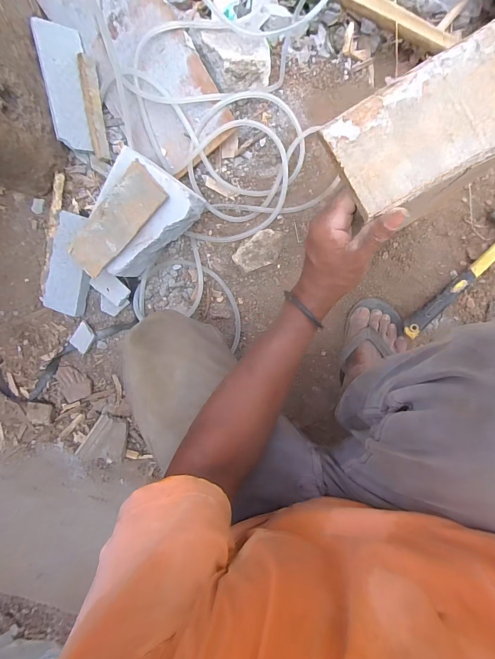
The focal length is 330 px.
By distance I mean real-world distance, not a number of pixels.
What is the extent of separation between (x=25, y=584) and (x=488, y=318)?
1.165m

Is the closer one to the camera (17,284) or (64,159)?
(64,159)

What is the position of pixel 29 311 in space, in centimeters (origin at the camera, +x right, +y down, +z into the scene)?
(-47.5, -3.9, 71.8)

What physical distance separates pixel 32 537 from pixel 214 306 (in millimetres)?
720

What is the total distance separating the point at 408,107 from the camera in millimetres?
263

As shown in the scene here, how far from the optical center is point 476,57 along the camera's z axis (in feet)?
0.827

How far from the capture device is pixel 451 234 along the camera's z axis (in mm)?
570

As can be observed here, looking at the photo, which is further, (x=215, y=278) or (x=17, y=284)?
(x=17, y=284)

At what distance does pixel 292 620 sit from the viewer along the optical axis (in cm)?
18.7

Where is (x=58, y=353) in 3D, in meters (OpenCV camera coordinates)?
(-0.417, 0.054, 0.727)

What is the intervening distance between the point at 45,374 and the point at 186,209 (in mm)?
510

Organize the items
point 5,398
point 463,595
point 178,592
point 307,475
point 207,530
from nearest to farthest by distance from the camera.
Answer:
point 463,595 < point 178,592 < point 207,530 < point 307,475 < point 5,398

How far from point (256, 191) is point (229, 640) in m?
0.618

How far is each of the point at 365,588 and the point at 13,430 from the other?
0.852 m

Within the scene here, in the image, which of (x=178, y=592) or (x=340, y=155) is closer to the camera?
(x=178, y=592)

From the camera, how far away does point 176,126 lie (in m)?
0.585

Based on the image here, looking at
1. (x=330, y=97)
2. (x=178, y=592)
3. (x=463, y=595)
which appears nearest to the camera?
(x=463, y=595)

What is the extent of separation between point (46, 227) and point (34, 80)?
0.242 m

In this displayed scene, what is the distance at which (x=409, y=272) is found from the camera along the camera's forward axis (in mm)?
588

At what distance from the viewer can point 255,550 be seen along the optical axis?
0.838 feet

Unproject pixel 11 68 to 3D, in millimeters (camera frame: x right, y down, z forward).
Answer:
(-353, -390, 492)

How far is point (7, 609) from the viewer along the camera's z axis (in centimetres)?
81.4

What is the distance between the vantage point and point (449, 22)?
26.49 inches
